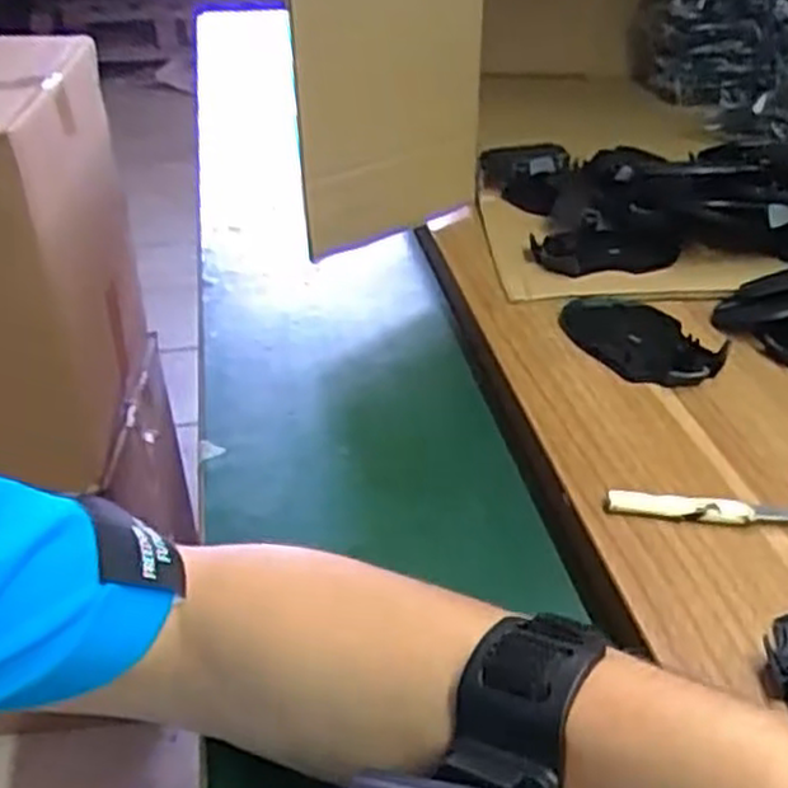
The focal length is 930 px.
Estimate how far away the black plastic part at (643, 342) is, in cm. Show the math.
Edges: (563, 307), (715, 377)
Actual size: about 10.7 cm
Apparent size = sqrt((715 - 563)^2 + (377 - 307)^2) = 167 px
Depth = focal length * actual size / apparent size = 930 * 10.7 / 167 = 59.6 cm
